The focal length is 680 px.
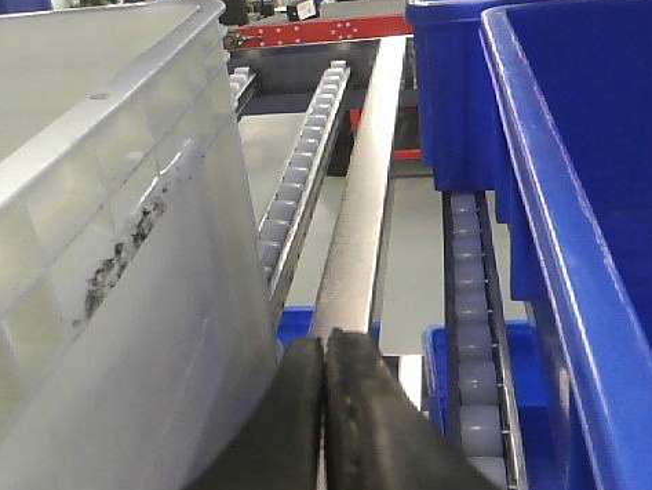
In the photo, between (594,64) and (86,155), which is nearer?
(86,155)

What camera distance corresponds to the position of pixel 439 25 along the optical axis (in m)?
0.534

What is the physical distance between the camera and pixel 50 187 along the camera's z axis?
188 mm

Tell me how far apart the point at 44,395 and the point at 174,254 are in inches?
3.79

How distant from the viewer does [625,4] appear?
17.72 inches

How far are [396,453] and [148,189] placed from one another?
0.181 m

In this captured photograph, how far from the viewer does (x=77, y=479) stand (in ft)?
0.673

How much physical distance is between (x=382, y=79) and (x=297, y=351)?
758 millimetres

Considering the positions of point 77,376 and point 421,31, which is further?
point 421,31

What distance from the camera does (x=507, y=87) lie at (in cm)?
33.9

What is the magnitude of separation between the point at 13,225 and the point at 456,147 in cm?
47.1

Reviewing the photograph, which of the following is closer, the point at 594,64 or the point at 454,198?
the point at 594,64

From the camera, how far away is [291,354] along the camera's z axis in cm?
10.7

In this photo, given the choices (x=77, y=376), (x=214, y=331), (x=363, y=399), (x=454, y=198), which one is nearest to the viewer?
(x=363, y=399)

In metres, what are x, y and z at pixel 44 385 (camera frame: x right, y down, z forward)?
(-0.074, 0.037, 0.186)

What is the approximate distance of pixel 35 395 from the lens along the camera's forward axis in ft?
0.596

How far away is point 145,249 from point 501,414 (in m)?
0.243

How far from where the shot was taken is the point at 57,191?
190 mm

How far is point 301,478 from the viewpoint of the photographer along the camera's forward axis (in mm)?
77

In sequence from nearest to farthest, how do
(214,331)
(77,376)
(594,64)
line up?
(77,376)
(214,331)
(594,64)

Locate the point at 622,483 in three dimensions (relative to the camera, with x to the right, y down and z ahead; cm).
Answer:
(5.5, 4.4, 13.0)

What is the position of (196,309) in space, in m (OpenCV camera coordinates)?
(-0.059, 0.029, 0.313)

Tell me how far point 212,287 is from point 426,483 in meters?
0.271
